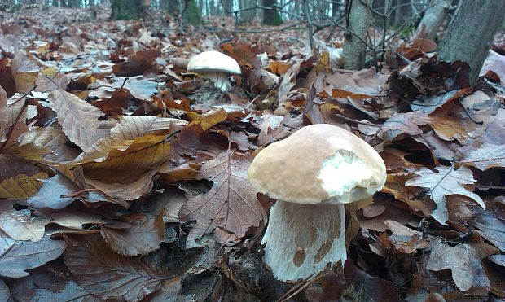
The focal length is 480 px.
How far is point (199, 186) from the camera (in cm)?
45.3
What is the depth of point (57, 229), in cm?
37.0
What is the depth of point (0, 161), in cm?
39.9
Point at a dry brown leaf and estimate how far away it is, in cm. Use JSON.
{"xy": [225, 199], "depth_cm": 42.3}
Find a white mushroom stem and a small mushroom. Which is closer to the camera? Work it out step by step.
White mushroom stem: at (304, 238), depth ≈ 35.0 cm
Small mushroom: at (313, 195), depth ≈ 29.5 cm
Comparison: 29.5 < 35.0
Answer: small mushroom
